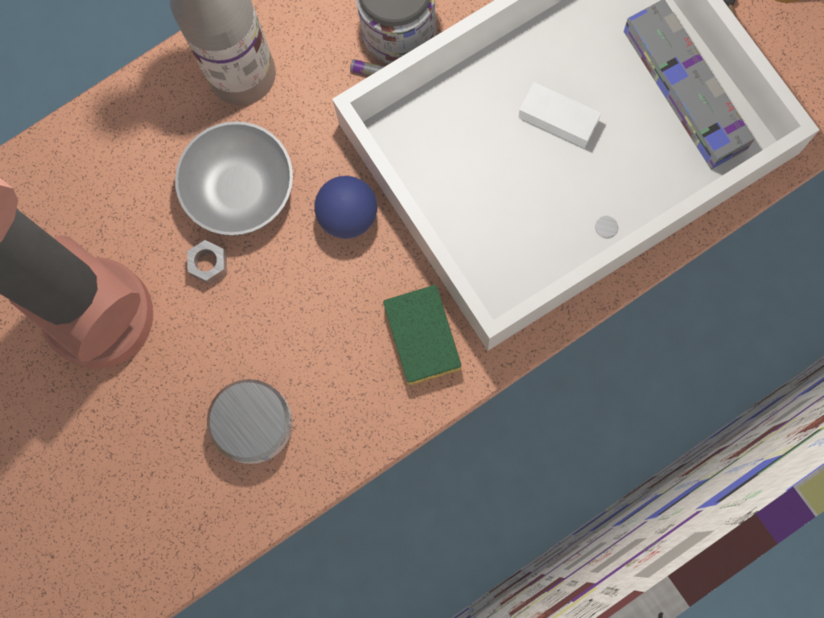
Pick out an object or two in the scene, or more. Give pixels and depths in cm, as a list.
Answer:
- nut (201, 252): 132.2 cm
- can (249, 421): 126.2 cm

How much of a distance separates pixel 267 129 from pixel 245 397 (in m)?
0.302

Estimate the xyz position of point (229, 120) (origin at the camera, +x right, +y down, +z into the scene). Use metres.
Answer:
(-0.201, -0.208, 1.365)

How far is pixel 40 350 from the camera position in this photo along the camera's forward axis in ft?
4.333

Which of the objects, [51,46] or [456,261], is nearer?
[456,261]

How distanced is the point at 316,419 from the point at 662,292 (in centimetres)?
99.2

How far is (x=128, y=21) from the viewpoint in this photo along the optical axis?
2.256 m

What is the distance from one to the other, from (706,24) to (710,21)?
1.4 centimetres

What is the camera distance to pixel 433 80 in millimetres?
1362

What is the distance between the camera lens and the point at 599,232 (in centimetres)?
131.9

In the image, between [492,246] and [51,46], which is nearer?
[492,246]

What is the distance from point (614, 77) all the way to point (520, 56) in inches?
4.16

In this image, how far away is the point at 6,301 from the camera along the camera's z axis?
1.333m

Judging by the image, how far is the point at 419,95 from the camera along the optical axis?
1359mm

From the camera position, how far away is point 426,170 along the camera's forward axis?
1.342 metres

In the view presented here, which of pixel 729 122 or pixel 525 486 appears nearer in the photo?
pixel 729 122

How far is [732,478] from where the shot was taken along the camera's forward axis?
0.985 metres

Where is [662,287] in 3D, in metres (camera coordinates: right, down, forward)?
(0.430, -0.037, 2.123)
